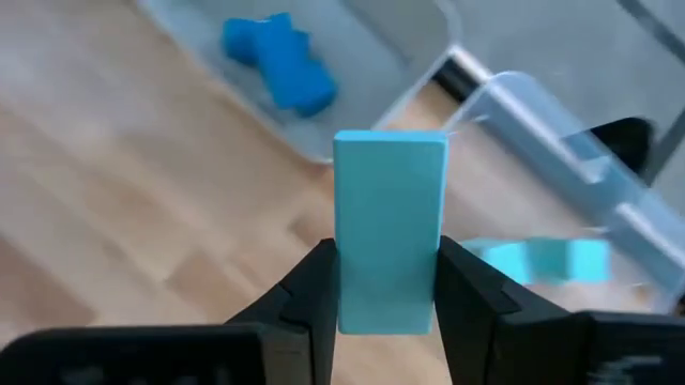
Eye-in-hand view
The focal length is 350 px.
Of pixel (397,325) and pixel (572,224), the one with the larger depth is pixel (572,224).
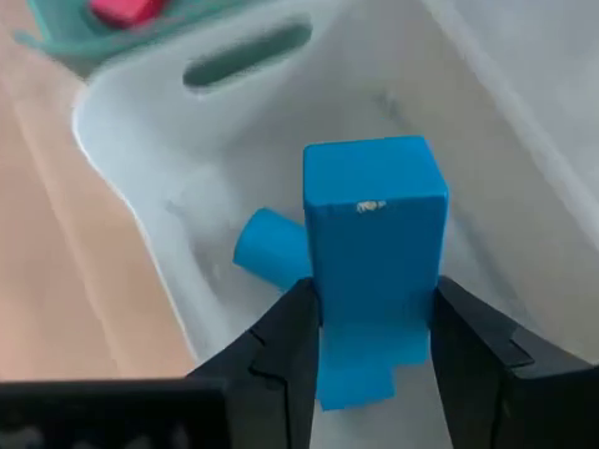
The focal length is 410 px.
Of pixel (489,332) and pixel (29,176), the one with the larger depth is pixel (29,176).
